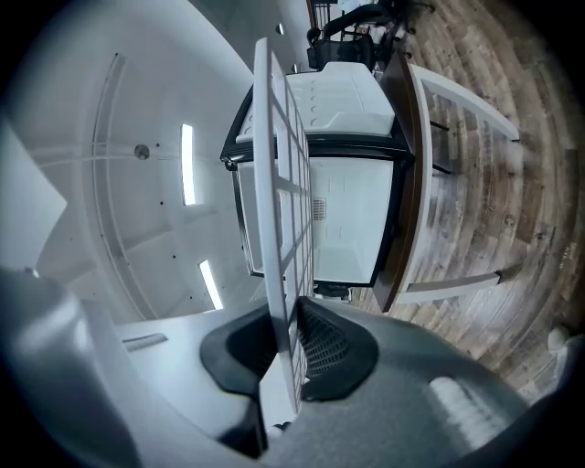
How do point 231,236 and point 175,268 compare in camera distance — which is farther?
point 231,236

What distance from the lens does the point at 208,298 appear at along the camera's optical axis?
9.751 feet

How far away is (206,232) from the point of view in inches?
118.60

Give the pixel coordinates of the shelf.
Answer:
[273,182]

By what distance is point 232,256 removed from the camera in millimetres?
4062

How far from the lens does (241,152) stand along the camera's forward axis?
0.986 feet

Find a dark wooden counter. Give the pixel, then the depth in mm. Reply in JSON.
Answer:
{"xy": [403, 182], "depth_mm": 302}

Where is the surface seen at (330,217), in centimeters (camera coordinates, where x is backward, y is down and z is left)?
(-56.1, -5.0, -15.7)

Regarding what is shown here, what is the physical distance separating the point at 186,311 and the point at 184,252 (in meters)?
1.285

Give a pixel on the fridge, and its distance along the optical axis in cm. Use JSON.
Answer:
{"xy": [352, 210], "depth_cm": 53.0}

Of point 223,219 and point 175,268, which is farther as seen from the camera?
point 223,219

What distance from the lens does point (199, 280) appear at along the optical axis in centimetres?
275.9

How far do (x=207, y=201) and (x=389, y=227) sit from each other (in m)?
3.598

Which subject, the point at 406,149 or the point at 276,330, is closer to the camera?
the point at 276,330

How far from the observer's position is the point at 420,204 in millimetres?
266

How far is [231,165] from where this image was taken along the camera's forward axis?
351 mm

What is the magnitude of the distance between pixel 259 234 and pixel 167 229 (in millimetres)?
2642

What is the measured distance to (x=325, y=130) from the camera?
251mm

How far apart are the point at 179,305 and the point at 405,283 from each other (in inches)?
137.20

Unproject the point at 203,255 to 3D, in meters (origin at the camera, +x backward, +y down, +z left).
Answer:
(-2.921, 0.631, 2.124)
